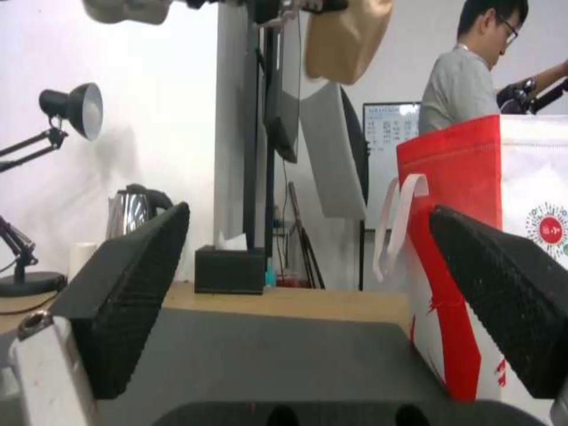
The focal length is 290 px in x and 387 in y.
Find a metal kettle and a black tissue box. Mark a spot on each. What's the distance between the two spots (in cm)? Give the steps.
Metal kettle: at (135, 205), depth ≈ 85.6 cm
Black tissue box: at (223, 271), depth ≈ 84.7 cm
Offset in the image plane ≈ 30.3 cm
Depth offset = 85.6 - 84.7 = 0.9 cm
Straight-line distance = √(offset in the image plane² + depth offset²) = √(30.3² + 0.9²) = 30.3 cm
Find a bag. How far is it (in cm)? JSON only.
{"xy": [496, 167], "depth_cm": 31.7}
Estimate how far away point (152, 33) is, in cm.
97.1
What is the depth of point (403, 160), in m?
0.420
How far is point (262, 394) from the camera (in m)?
0.409
